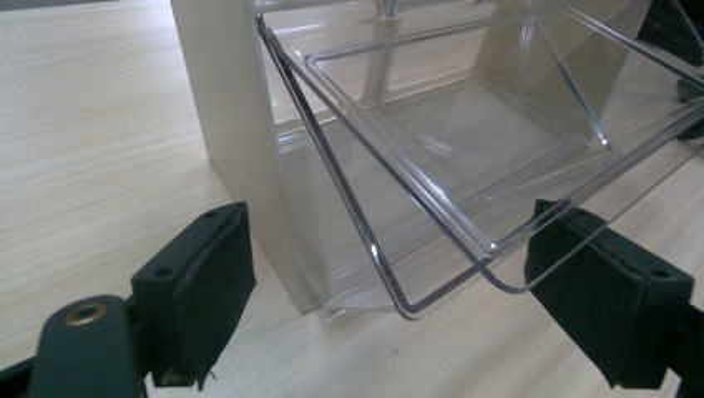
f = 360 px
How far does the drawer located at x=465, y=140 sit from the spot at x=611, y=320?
Approximately 8.6 inches.
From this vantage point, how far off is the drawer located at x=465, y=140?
Approximately 10.7 inches.
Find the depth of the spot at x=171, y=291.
Approximately 2.5 inches.
